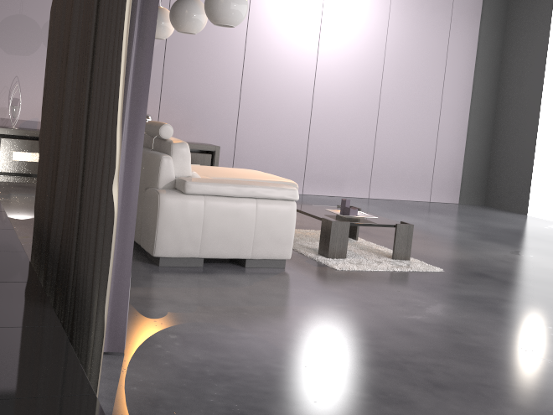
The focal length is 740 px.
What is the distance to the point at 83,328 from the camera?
8.65 ft

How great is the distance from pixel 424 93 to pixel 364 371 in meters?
7.62

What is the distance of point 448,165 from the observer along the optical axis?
1048 cm

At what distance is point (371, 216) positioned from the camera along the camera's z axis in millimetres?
5704

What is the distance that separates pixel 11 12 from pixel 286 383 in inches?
251

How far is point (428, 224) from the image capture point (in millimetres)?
7984

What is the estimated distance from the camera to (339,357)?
10.5ft

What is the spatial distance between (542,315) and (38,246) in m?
2.84

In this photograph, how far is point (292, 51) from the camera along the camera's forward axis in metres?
9.21

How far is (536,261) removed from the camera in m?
6.32

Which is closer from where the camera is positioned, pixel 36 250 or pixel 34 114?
pixel 36 250

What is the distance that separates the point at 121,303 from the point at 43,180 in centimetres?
126

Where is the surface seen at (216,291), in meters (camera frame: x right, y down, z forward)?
(-0.33, 0.45, 4.07)

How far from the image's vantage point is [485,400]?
2883 mm

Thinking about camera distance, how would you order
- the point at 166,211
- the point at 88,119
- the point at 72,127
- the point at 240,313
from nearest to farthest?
the point at 88,119 → the point at 72,127 → the point at 240,313 → the point at 166,211

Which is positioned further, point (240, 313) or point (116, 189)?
point (240, 313)

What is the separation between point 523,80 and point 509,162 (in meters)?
1.15

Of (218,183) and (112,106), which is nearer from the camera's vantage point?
(112,106)

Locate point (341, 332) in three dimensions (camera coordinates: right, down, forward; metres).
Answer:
(0.31, 0.58, 3.56)

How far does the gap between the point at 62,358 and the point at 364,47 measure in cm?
825

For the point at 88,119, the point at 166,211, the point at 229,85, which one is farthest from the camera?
the point at 229,85

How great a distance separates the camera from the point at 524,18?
33.6 feet

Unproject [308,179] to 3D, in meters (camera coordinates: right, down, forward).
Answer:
(0.42, -0.36, 9.60)
